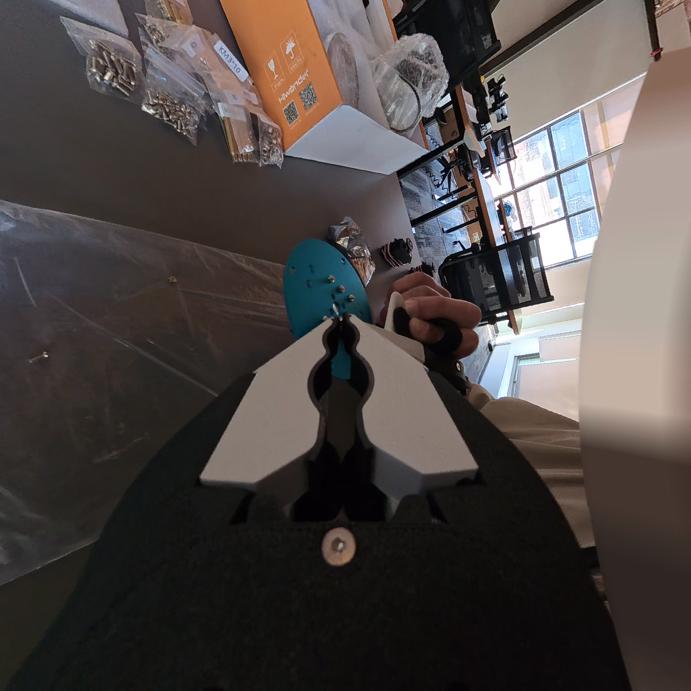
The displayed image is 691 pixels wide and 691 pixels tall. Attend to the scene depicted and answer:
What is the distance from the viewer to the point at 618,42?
4.123 metres

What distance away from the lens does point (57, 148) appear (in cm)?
16.4

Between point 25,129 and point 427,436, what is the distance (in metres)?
0.250

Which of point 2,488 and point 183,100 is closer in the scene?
point 2,488

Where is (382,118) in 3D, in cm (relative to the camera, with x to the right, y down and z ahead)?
(5.3, -32.1, 41.1)

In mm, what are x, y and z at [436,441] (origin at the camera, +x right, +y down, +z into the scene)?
(23, 24, 73)

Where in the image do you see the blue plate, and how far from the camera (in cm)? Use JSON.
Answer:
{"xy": [324, 295], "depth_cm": 15.7}

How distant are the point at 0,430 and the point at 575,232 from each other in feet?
21.809

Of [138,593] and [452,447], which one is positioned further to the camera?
[452,447]

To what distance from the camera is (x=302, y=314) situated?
0.140 metres

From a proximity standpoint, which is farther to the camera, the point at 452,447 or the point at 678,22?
the point at 678,22

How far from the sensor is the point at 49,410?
0.143 meters

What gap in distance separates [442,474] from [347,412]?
0.898 ft

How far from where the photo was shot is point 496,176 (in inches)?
137.77

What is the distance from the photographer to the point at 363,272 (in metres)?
0.375

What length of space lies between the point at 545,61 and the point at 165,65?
6.941 m

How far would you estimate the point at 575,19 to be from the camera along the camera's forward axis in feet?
14.040

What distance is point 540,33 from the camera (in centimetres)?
443.8
